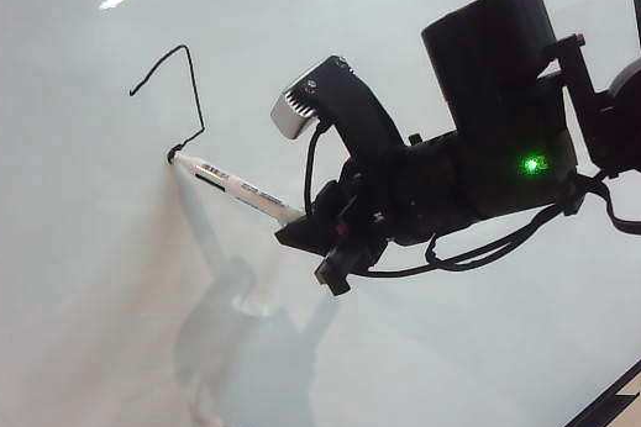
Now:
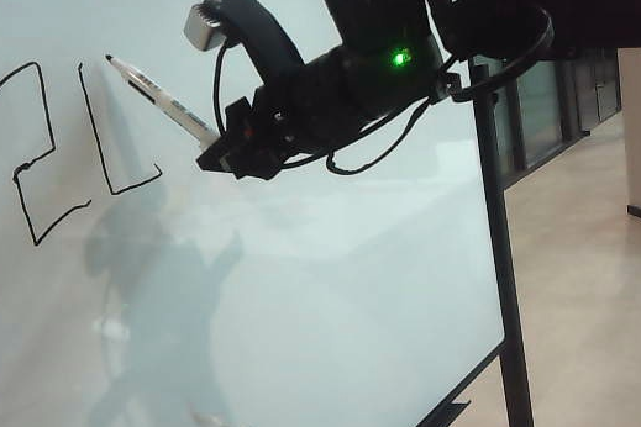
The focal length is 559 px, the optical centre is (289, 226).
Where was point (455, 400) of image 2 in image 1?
[620, 392]
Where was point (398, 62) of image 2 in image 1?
moved
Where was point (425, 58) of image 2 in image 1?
moved
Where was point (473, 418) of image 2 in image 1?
[634, 414]
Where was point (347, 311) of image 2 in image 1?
[496, 292]
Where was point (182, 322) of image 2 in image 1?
[324, 300]
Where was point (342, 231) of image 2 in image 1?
hidden
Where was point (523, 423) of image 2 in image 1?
out of view
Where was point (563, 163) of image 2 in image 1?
out of view
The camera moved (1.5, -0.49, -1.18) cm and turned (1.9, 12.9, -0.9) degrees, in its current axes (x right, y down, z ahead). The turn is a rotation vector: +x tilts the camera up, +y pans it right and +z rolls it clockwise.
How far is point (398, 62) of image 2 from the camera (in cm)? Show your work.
Match in image 1: it moved, so can't triangulate
Depth by eye ≈ 33.8 cm
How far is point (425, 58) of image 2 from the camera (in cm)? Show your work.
Match in image 1: it moved, so can't triangulate
Depth by eye ≈ 33.7 cm
